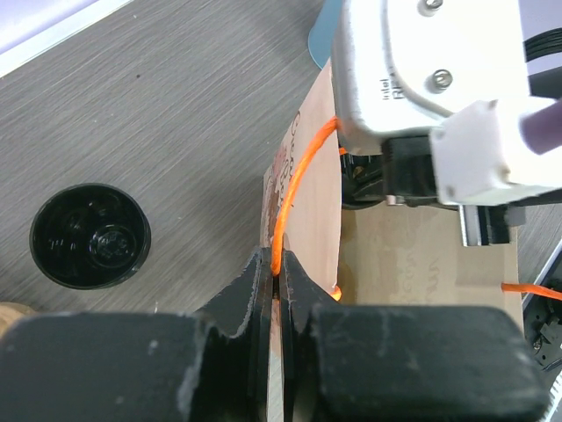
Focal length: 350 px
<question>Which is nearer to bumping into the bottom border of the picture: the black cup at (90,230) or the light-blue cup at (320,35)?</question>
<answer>the black cup</answer>
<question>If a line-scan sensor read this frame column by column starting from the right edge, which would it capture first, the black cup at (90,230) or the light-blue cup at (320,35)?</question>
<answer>the light-blue cup</answer>
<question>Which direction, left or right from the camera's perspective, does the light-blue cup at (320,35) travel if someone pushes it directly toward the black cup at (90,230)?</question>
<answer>left</answer>
